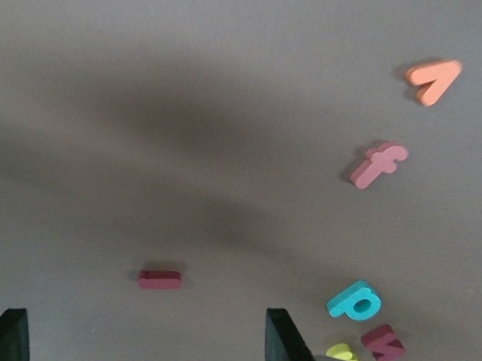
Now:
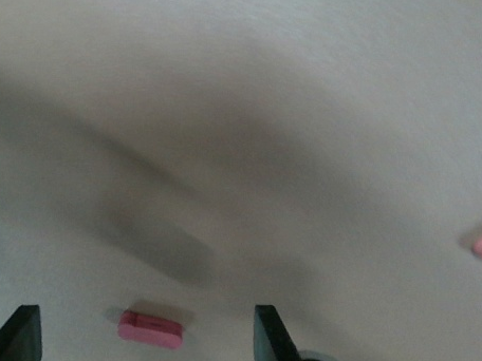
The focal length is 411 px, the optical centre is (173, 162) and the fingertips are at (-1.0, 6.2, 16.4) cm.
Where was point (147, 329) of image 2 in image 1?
[157, 280]
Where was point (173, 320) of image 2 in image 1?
[173, 270]
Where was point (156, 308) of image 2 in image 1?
[160, 264]
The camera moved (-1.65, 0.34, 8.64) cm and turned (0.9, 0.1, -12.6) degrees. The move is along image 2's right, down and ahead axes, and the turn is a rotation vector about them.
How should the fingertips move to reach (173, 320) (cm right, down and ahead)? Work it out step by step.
In image 1: (173, 270)
Lens distortion: small
Corrected for the turn = (173, 270) rotated by (-0.9, -0.1, 12.6) degrees = (148, 274)
Parallax in y = 274 − 320 = -46 px
Pixels from centre = 274 − 162 = 112 px
Depth = (focal length × move down − pixels from centre × move ahead) ÷ parallax = (411 × 0.34 − 112 × 8.64) ÷ (-46) = (139.74 − 967.68) ÷ (-46) = -827.94 ÷ (-46) = 18.0 cm
Right of the camera = (x − centre x) × depth ÷ focal length = (173 − 173) × 18.0 ÷ 411 = 0.0 cm
Down from the camera = (y − centre y) × depth ÷ focal length = (320 − 162) × 18.0 ÷ 411 = 6.9 cm
Offset = (right, down, depth) − fingertips = (0.0, 6.9, 18.0) − (-1.0, 6.2, 16.4) = (1.0, 0.7, 1.6) cm
Between the fingers? no
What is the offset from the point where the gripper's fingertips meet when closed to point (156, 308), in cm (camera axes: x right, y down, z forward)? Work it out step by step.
In image 1: (160, 264)
Lens distortion: small
Corrected for the turn = (160, 264) rotated by (-0.9, -0.1, 12.6) degrees = (136, 265)
Parallax in y = 265 − 308 = -43 px
Pixels from centre = 265 − 162 = 103 px
Depth = (focal length × move down − pixels from centre × move ahead) ÷ parallax = (411 × 0.34 − 103 × 8.64) ÷ (-43) = (139.74 − 889.92) ÷ (-43) = -750.18 ÷ (-43) = 17.4 cm
Right of the camera = (x − centre x) × depth ÷ focal length = (156 − 173) × 17.4 ÷ 411 = -0.7 cm
Down from the camera = (y − centre y) × depth ÷ focal length = (308 − 162) × 17.4 ÷ 411 = 6.2 cm
Offset = (right, down, depth) − fingertips = (-0.7, 6.2, 17.4) − (-1.0, 6.2, 16.4) = (0.3, 0.0, 1.0) cm
Between the fingers? maybe
